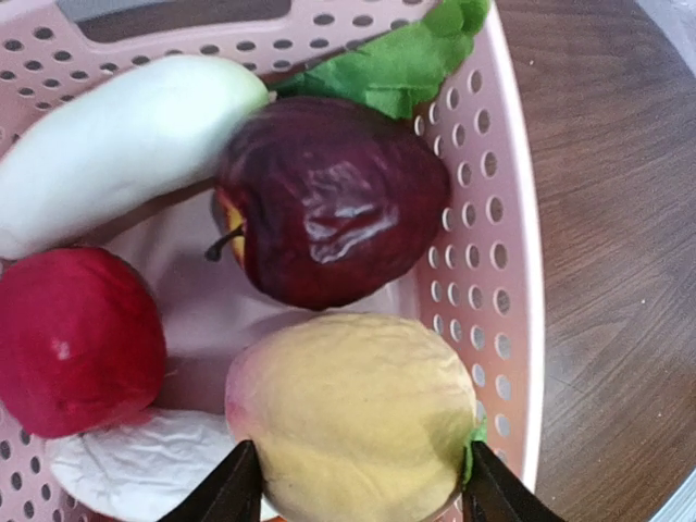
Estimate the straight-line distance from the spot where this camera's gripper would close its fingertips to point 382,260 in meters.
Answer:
0.059

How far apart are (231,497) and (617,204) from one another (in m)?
0.274

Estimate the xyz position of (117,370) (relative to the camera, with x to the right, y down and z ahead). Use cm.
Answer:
(-7.6, 3.1, 9.7)

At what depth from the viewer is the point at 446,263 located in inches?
5.70

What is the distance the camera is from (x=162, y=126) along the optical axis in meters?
0.102

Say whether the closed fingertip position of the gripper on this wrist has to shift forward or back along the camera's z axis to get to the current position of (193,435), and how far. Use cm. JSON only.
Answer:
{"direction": "forward", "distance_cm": 2.6}

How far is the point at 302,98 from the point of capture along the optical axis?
111 mm

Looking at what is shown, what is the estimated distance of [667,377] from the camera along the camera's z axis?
0.234 meters

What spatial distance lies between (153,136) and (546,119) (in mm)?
215

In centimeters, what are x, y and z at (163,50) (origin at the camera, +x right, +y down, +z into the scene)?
(-7.5, -8.5, 11.0)

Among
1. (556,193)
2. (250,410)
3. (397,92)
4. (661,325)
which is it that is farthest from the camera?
(661,325)

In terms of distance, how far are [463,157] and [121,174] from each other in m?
0.119

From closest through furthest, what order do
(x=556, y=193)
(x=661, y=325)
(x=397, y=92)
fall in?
1. (x=397, y=92)
2. (x=556, y=193)
3. (x=661, y=325)

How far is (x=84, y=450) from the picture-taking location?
0.345ft

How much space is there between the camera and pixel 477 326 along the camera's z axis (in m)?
0.126

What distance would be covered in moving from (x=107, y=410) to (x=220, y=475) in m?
0.056

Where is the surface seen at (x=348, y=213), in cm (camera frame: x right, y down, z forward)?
(-0.2, -1.6, 9.9)

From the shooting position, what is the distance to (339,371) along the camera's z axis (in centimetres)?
8.3

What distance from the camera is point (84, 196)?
0.099 metres

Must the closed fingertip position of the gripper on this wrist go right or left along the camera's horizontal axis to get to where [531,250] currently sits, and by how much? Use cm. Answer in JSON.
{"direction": "right", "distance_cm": 4.9}

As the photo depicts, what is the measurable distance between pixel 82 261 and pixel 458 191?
0.442ft

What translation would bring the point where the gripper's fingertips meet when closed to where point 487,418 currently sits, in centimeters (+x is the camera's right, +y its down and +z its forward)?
(4.8, 0.2, 3.0)

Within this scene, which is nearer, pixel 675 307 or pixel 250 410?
pixel 250 410

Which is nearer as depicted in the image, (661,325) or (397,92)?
(397,92)

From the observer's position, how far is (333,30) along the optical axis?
0.389ft

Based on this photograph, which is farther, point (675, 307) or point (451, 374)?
point (675, 307)

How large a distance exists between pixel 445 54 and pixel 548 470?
25.5 centimetres
